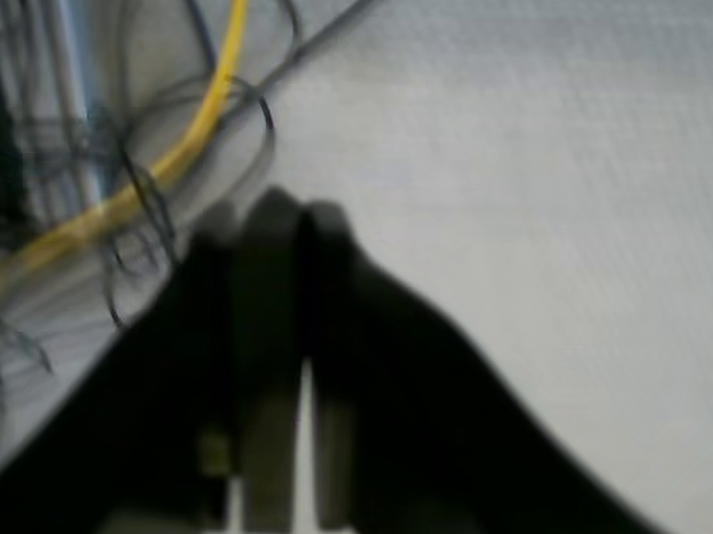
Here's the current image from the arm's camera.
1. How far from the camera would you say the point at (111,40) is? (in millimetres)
619 mm.
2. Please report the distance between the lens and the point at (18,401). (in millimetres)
It's 830 mm away.
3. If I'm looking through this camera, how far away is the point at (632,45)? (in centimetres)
I'd estimate 69.0 cm.
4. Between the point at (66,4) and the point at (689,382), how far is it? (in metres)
~0.809 m
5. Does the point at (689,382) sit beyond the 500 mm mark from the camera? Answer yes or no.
yes
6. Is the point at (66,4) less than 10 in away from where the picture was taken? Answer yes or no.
no
